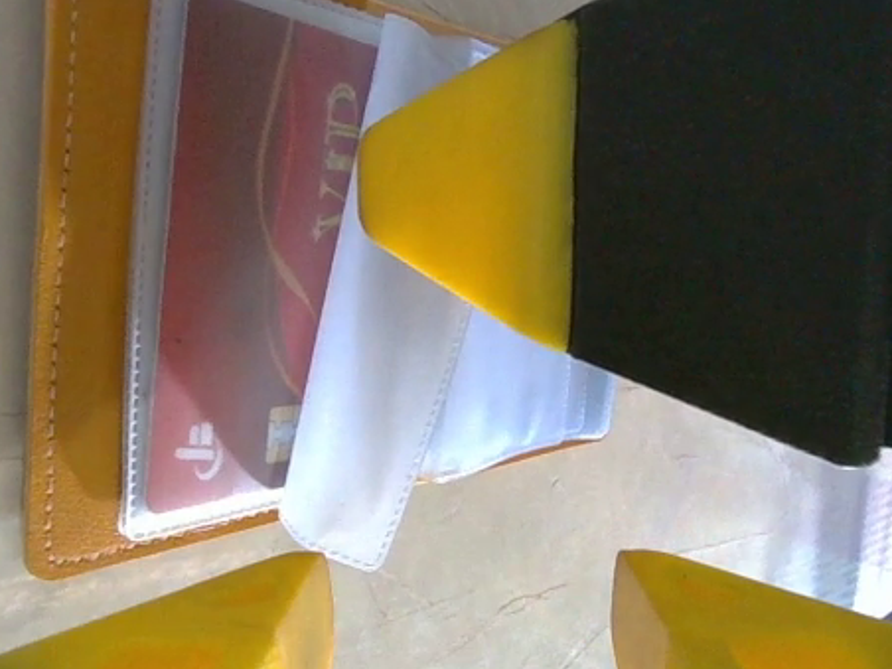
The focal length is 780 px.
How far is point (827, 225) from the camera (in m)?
0.08
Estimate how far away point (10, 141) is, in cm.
11.4
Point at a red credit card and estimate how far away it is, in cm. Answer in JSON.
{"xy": [271, 93], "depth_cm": 13.5}
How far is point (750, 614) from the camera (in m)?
0.07
